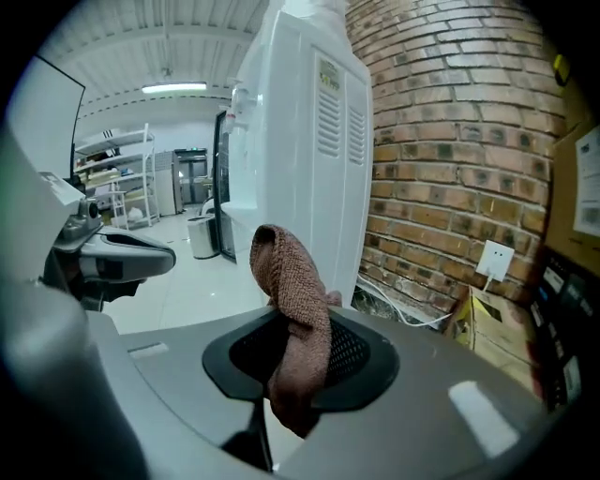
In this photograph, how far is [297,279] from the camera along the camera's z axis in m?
0.074

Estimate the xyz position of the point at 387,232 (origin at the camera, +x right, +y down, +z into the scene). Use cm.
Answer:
(28.9, -1.4, 43.7)

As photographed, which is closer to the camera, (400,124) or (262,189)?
(262,189)

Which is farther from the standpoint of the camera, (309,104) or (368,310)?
(368,310)

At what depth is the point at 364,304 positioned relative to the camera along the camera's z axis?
1.738 ft

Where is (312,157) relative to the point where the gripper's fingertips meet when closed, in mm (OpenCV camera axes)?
(23, -176, 99)

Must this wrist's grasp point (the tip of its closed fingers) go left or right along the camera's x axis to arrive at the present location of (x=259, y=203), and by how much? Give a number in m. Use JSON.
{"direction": "left", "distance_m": 0.051}

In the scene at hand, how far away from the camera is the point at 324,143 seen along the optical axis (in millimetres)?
212

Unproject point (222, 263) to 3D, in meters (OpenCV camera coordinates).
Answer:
(-0.563, 0.196, 0.918)

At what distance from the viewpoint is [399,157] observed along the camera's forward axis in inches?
13.98

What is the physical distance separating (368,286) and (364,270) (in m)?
0.068

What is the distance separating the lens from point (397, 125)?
12.95 inches

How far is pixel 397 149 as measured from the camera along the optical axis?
35.6 centimetres

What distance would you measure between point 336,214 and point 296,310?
0.745 ft

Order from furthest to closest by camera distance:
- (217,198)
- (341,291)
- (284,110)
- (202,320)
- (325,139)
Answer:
1. (217,198)
2. (202,320)
3. (341,291)
4. (325,139)
5. (284,110)

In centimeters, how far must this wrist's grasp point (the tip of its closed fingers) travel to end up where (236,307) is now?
59.6

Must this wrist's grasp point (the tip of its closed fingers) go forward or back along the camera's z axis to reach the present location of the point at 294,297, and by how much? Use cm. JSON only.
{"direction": "back", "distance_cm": 3.5}

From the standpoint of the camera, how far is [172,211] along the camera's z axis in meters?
3.201

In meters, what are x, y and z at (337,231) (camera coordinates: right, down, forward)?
(0.074, -0.011, 0.287)

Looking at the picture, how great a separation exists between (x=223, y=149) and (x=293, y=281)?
1052mm

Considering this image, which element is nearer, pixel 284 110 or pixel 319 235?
pixel 284 110

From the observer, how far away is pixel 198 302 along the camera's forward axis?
0.561 m

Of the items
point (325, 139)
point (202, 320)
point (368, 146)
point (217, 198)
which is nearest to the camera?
point (325, 139)

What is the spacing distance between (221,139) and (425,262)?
1232mm

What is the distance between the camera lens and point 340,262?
0.324 m

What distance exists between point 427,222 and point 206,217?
4.236 feet

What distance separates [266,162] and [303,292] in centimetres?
16.3
